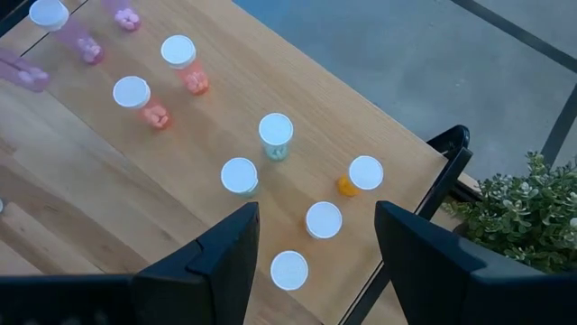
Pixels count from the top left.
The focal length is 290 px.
Q: If the camera photo were rotated 180 degrees, which side of the white cap @ (289, 267) would the bottle @ (177, 50) appear on: right or left?
(A) right (B) left
A: (A)
Q: In a horizontally flipped copy of this image, which side of the bottle @ (177, 50) would the white cap @ (289, 267) be on, right or left?
(A) right (B) left
A: (B)
